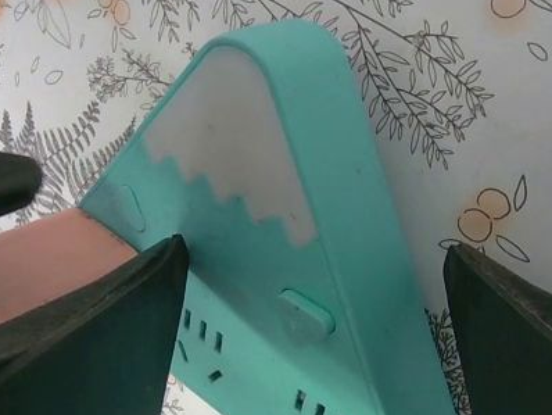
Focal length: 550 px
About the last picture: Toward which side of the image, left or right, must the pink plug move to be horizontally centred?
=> right
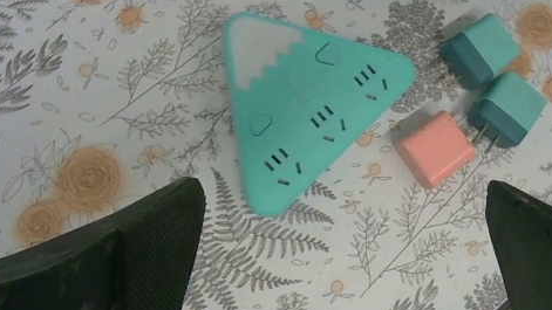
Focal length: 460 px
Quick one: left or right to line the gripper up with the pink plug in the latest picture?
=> right
